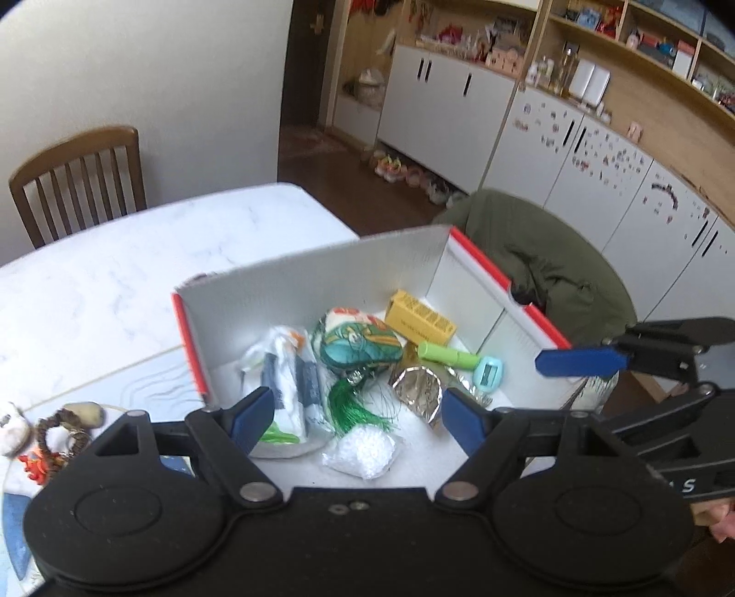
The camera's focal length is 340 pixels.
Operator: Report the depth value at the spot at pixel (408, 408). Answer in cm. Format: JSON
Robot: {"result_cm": 31.9}
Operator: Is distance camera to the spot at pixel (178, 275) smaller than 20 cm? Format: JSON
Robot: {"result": false}
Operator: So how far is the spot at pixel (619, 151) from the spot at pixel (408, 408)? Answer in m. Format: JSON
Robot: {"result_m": 1.657}
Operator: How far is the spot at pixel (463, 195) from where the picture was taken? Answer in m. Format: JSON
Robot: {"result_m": 2.089}
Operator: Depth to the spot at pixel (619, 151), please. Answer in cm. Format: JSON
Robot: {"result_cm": 113.2}
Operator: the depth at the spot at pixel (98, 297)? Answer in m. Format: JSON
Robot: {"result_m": 0.338}
